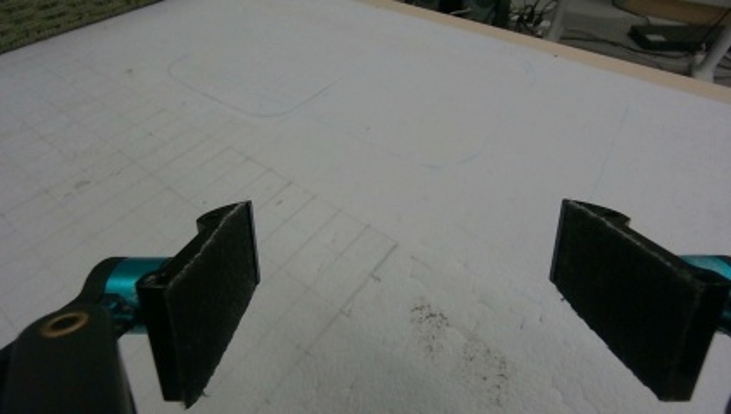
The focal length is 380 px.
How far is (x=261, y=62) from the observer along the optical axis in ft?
1.093

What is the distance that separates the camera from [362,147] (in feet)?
0.827

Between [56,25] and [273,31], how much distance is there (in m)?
0.216

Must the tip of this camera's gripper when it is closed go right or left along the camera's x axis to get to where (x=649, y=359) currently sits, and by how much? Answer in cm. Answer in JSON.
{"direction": "right", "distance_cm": 4.5}

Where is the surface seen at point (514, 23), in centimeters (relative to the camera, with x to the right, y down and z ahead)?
(74.3, -90.9, 184.9)

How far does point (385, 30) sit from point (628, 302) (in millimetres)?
361

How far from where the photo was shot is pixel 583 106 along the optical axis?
0.931ft

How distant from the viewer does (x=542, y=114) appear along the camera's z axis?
0.276 metres

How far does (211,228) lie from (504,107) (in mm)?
256

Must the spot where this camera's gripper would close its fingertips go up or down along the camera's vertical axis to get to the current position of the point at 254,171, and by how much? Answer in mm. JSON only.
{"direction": "up", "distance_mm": 29}

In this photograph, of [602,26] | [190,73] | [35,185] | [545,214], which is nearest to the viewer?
[545,214]

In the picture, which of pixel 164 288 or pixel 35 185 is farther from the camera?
pixel 35 185

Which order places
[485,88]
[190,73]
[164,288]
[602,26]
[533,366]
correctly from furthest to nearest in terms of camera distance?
[602,26] → [190,73] → [485,88] → [533,366] → [164,288]

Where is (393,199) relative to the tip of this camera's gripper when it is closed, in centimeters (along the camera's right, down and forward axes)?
(0.8, -1.1, 10.8)

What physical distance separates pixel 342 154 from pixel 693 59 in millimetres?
2042

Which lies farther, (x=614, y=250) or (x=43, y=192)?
(x=43, y=192)

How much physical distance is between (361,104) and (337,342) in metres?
0.185

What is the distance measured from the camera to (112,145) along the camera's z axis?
25.7 centimetres

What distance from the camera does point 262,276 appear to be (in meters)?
0.186

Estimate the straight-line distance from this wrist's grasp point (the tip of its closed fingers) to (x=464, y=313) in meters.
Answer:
0.082

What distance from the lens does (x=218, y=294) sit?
0.261ft

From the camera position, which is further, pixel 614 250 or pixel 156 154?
pixel 156 154

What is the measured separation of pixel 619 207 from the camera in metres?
0.214

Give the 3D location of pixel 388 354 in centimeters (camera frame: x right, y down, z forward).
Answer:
(1.0, 6.3, 15.9)

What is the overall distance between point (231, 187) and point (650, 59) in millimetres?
2062

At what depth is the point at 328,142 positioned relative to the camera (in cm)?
25.6

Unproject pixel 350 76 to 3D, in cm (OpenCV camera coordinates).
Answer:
(-1.2, -10.9, 31.5)
